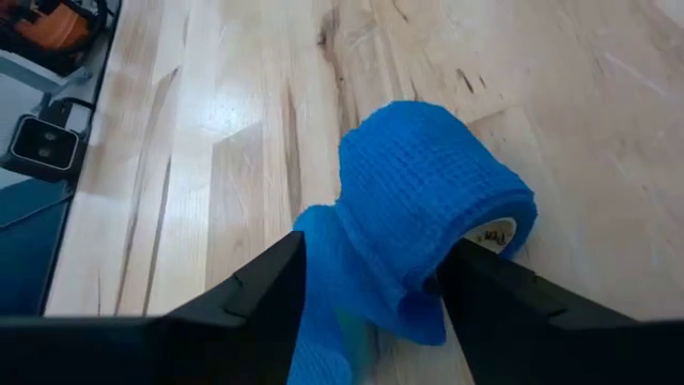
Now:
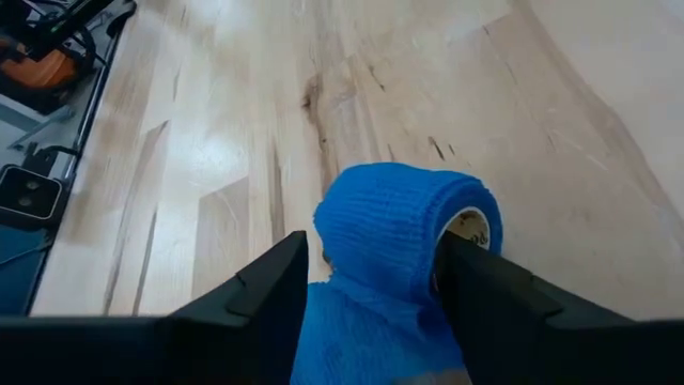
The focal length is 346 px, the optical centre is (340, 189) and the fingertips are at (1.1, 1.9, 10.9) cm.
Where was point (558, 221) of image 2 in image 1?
[602, 155]
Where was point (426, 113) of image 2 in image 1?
[455, 44]
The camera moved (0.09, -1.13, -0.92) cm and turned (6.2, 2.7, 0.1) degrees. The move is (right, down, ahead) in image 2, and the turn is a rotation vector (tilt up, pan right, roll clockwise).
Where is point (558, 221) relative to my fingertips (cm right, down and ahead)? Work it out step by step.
Match in image 1: (602, 155)
Lens distortion: small
With the camera's turn undone = (602, 155) rotated by (-6.2, -2.7, -0.1) degrees = (576, 193)
Parallax in y = 193 - 221 = -28 px
Pixels from centre = 193 - 189 = 4 px
Depth = (focal length * move down - pixels from centre * move ahead) / parallax = (346 * (-1.13) - 4 * (-0.92)) / (-28) = (-390.98 - (-3.68)) / (-28) = -387.3 / (-28) = 13.8 cm
Right of the camera = (x - centre x) * depth / focal length = (558 - 340) * 13.8 / 346 = 8.7 cm
Down from the camera = (y - centre y) * depth / focal length = (221 - 189) * 13.8 / 346 = 1.3 cm
Offset = (right, down, depth) - fingertips = (8.7, 1.3, 13.8) - (1.1, 1.9, 10.9) = (7.6, -0.6, 2.9) cm
Is that point where the fingertips would close? no
